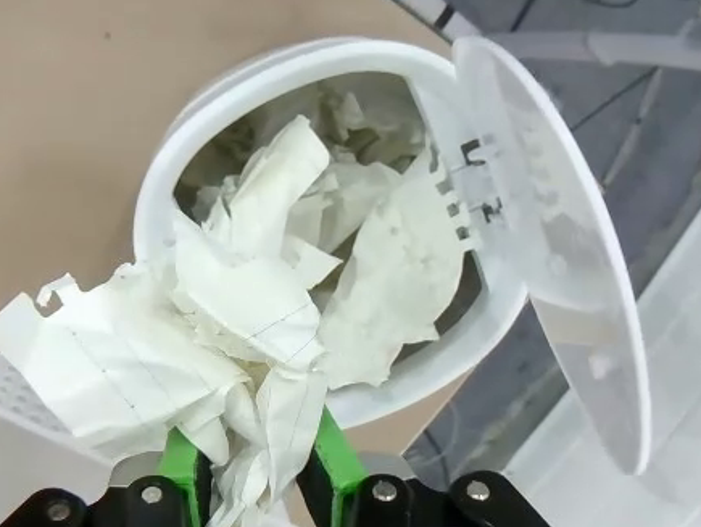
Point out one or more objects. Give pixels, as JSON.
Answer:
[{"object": "round white plastic bin", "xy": [190, 165]}]

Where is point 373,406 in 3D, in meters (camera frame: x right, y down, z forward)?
(0.009, 0.054, 0.218)

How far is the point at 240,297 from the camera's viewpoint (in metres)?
0.128

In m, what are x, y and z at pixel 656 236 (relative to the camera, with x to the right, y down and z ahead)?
(0.856, -0.081, 1.490)

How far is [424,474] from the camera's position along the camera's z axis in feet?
5.230

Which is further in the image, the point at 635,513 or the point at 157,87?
the point at 635,513

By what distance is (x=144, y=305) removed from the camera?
12.8cm

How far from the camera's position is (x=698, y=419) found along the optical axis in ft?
3.682

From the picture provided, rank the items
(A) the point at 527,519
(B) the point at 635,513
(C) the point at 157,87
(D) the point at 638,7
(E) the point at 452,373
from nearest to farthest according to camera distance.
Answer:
(A) the point at 527,519 < (E) the point at 452,373 < (C) the point at 157,87 < (B) the point at 635,513 < (D) the point at 638,7

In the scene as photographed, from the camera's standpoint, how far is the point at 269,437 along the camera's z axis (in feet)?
0.403

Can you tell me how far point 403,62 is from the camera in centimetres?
17.9

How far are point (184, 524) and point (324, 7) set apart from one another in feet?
0.871

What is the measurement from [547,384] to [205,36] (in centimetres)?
149.2

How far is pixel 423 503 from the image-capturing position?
4.20 inches

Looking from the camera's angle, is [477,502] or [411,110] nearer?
[477,502]

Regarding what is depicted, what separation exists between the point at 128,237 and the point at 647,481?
1.257 meters

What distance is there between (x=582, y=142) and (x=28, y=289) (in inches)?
51.80

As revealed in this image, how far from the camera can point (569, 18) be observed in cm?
122.4
